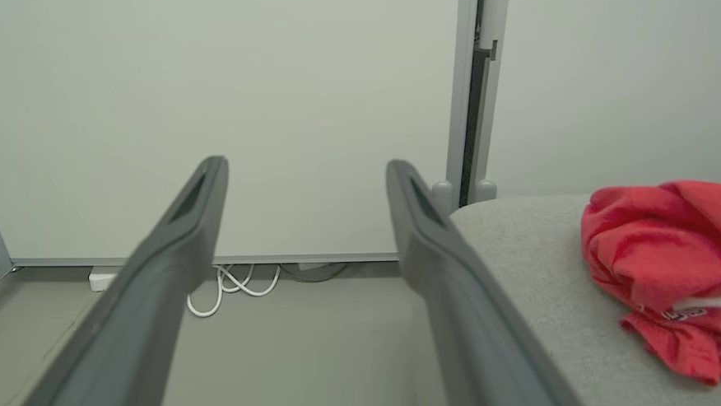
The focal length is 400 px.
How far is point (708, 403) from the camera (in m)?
0.224
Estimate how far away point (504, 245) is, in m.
0.407
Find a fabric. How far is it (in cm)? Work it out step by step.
Pixel: (685, 240)
Edges: (710, 184), (710, 384)
Apparent size = 384 - 184 = 200 px
True size ≈ 12.2 cm
Distance from the camera = focal length * true size / apparent size = 400 * 12.2 / 200 = 24.4 cm
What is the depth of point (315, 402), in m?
0.632
